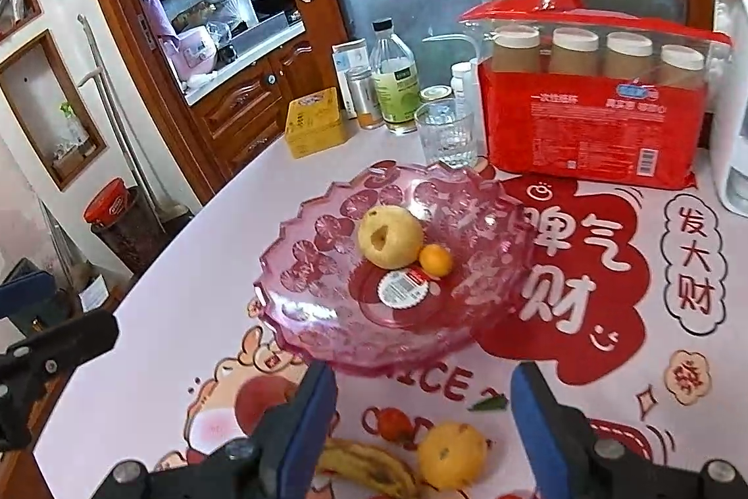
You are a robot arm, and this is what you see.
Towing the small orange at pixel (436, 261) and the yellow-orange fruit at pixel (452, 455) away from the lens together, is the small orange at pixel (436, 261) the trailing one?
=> No.
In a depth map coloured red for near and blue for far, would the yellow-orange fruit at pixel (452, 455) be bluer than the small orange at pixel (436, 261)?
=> No.
